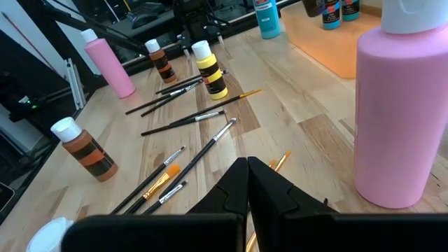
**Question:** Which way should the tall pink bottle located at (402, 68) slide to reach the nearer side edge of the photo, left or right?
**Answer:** Right.

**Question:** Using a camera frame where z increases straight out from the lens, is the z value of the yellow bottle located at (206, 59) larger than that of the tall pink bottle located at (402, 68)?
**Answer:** Yes.

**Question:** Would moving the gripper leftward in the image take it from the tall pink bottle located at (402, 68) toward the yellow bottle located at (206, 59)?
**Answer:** Yes.

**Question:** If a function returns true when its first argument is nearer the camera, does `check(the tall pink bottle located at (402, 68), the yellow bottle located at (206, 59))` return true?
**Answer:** Yes.

